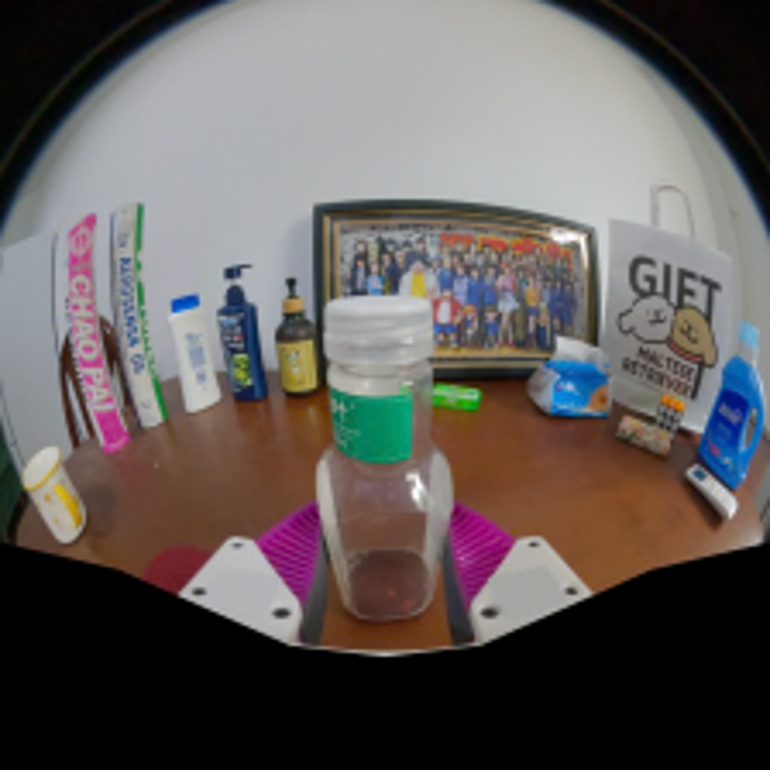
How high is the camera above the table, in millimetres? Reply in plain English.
It's 216 mm up.
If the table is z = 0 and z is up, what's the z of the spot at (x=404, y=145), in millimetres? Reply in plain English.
It's 495 mm up.
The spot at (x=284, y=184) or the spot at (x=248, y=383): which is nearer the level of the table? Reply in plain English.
It's the spot at (x=248, y=383).
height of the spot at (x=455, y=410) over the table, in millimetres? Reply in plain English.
It's 0 mm up.
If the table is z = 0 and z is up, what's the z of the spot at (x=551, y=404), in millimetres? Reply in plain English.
It's 24 mm up.
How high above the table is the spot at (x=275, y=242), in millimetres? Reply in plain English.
It's 285 mm up.
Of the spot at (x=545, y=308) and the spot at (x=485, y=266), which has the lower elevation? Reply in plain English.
It's the spot at (x=545, y=308).
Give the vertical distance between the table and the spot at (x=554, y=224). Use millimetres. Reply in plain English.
It's 330 mm up.
